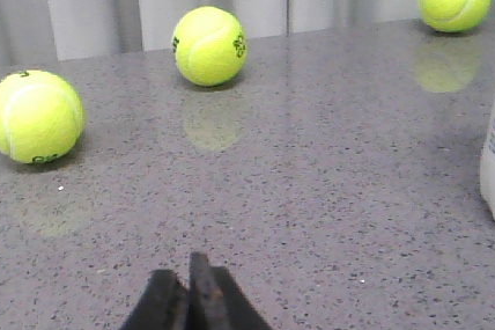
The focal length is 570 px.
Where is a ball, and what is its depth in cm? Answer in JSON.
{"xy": [32, 110], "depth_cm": 39.7}
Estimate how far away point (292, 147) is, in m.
0.42
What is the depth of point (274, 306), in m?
0.28
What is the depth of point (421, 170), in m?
0.37
